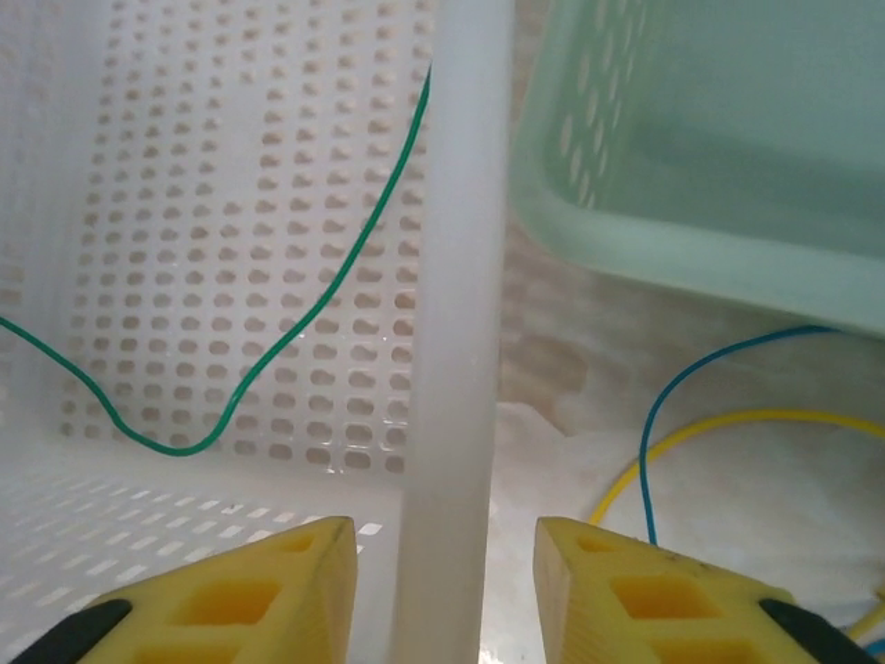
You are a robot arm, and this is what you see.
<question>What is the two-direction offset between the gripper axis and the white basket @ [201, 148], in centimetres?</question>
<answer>left: 10.5 cm and up: 4.4 cm</answer>
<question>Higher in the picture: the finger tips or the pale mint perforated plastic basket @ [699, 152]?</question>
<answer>the pale mint perforated plastic basket @ [699, 152]</answer>
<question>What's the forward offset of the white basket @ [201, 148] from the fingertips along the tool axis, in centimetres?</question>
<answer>around 17.9 cm</answer>
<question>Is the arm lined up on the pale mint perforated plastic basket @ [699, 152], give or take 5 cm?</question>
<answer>no</answer>
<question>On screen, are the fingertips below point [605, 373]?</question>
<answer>yes</answer>
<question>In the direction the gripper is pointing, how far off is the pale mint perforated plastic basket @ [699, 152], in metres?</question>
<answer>around 0.111 m</answer>
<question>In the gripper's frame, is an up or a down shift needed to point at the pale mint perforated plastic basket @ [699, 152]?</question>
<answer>up</answer>
